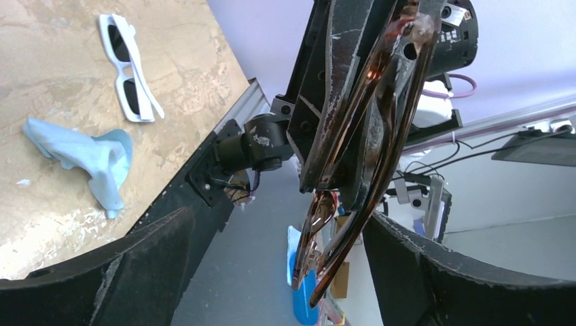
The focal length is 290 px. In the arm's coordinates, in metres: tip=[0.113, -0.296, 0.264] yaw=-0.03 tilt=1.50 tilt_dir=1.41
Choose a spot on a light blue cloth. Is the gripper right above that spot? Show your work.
Light blue cloth: pixel (100, 154)
Where the gripper would land: (19, 271)
Error right in the picture ≈ 0.002 m
Error up in the picture ≈ 0.110 m
Picture right, in the arm's axes = (cos(yaw), sin(yaw)) = (cos(-0.03), sin(-0.03)) = (1.000, -0.030)
Picture up, in the arm's axes = (-sin(yaw), cos(yaw)) = (0.030, 1.000)
Move = error right × picture right + error up × picture up = 0.002 × (1.000, -0.030) + 0.110 × (0.030, 1.000) = (0.005, 0.110) m
Target = tip + move = (0.113, -0.296) + (0.005, 0.110) = (0.118, -0.186) m
Distance to move = √(0.005² + 0.110²) = 0.110 m
Lined up (within 0.02 m)? 0.110 ≥ 0.02, so no
